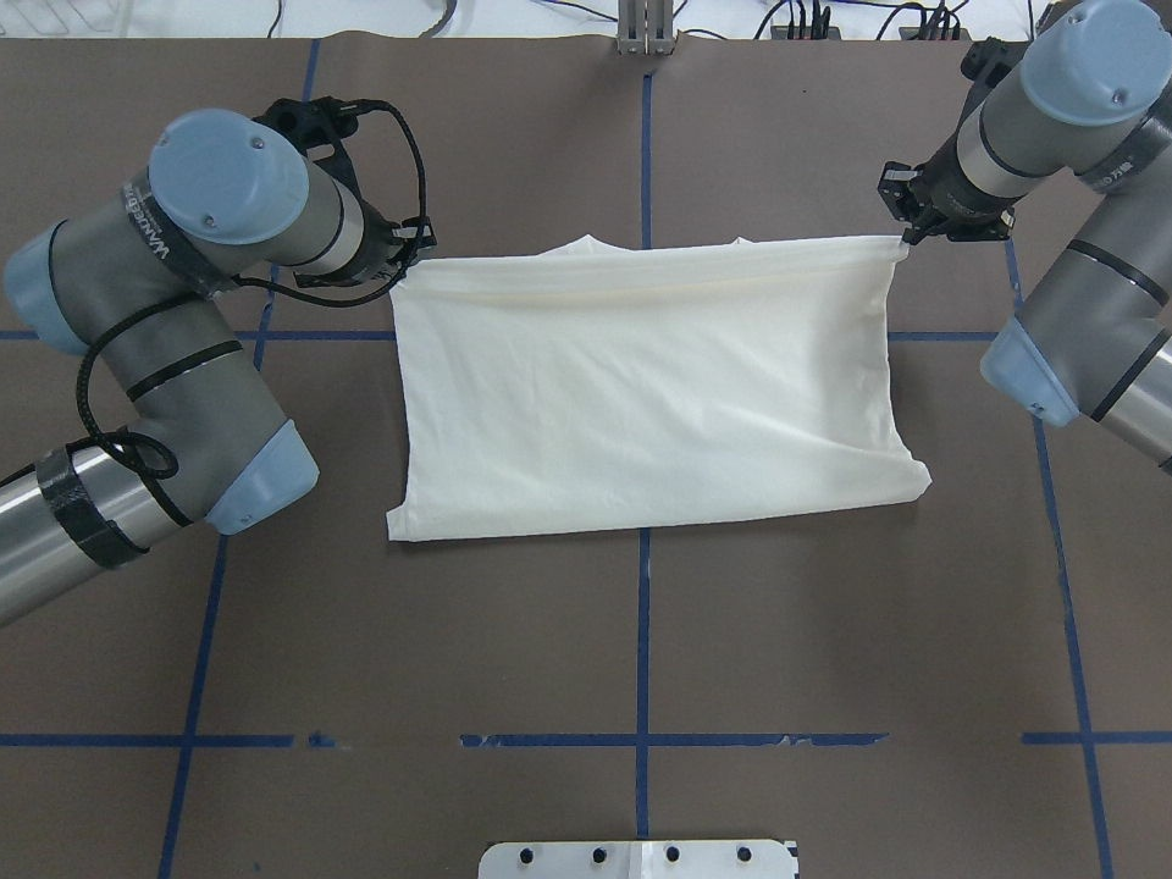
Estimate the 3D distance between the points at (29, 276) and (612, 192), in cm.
58.6
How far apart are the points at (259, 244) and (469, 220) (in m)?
0.43
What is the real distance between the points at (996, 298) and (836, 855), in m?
0.58
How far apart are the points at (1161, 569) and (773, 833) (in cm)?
44.7
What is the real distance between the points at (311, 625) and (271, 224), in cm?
41.9
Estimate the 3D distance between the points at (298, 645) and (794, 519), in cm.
47.7
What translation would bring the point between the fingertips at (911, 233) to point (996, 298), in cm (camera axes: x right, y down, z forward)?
11.5, 5.0, 8.1
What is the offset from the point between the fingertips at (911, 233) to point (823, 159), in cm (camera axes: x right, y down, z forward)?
-6.1, -11.9, 13.9
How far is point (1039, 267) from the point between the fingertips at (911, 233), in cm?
19.4
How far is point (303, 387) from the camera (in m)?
0.87
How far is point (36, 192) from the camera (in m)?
0.95
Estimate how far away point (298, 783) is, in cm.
73.9
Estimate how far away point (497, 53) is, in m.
1.03
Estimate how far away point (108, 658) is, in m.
0.77
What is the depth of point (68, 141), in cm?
97.7
